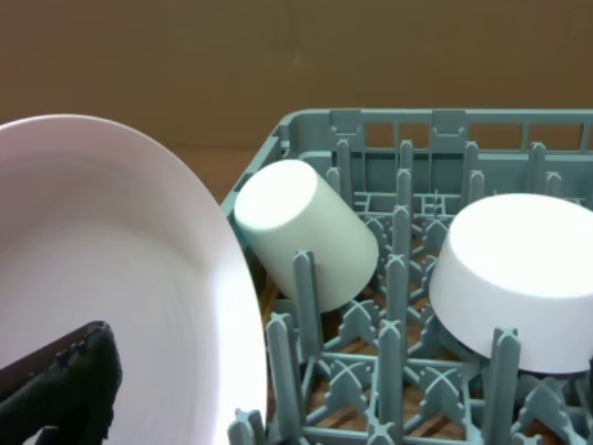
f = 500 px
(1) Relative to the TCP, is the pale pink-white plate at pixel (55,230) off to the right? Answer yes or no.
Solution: no
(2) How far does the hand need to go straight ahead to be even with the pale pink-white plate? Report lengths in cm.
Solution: 8.8
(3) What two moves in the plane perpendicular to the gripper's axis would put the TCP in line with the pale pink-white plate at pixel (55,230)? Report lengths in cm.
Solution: left 11.3, then down 2.8
